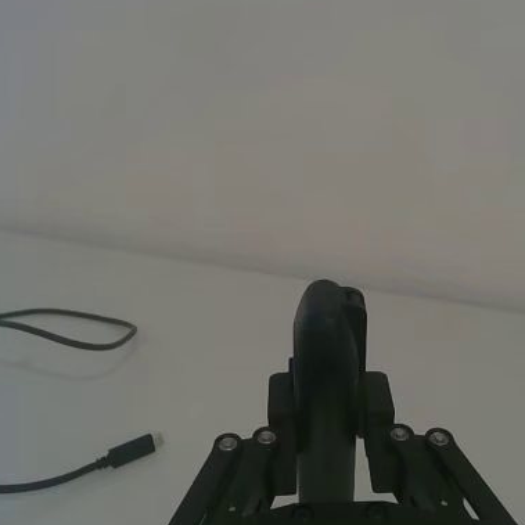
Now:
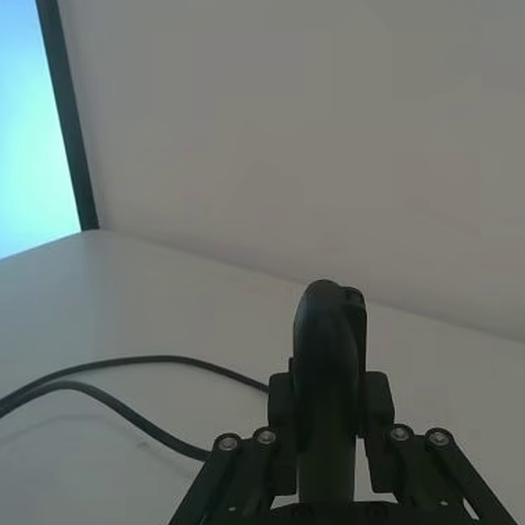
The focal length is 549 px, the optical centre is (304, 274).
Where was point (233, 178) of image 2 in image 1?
[77, 168]
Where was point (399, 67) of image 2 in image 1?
[198, 84]
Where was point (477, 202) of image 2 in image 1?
[260, 179]
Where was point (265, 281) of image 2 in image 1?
[110, 250]
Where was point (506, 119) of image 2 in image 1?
[272, 121]
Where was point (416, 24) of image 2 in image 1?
[206, 54]
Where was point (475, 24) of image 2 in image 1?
[245, 56]
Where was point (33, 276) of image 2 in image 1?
out of view
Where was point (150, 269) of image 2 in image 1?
[9, 248]
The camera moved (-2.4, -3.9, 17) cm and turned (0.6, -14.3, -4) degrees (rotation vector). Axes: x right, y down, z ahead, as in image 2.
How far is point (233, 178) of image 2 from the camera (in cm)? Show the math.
In image 1: (77, 168)
Lens distortion: small
Without the rotation = (77, 168) rotated by (-0.6, 14.3, 4) degrees = (232, 171)
Parallax in y = 171 - 178 = -7 px, too small to triangulate
Depth by eye ~ 54.9 cm
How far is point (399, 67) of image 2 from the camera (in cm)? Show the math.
In image 1: (198, 84)
Lens distortion: small
Without the rotation = (198, 84) rotated by (-0.6, 14.3, 4) degrees = (349, 91)
Parallax in x = 349 - 399 = -50 px
Pixels from centre = 349 - 304 = 45 px
Depth = (focal length * move right - pixels from centre * move ahead) / parallax = (549 * (-2.4) - 45 * 17) / (-50) = (-1317.6 - 765) / (-50) = -2082.6 / (-50) = 41.7 cm
